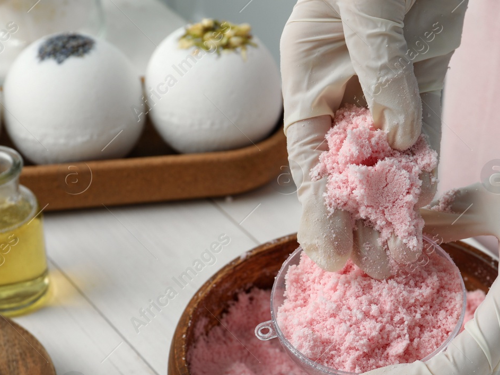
Comparing the surface at <274, 130> and the surface at <314, 226>, the smaller distance from the camera belongs to the surface at <314, 226>.
Of the surface at <394, 314> and the surface at <120, 275>, the one sitting further away is the surface at <120, 275>.
From the wooden tray near <156, 174> to the surface at <274, 130> it is 0.093 m.
Along the camera's viewing axis, the wooden tray near <156, 174> is 0.736 m out.
The surface at <314, 226> and the surface at <394, 314> are 0.059 m apart.
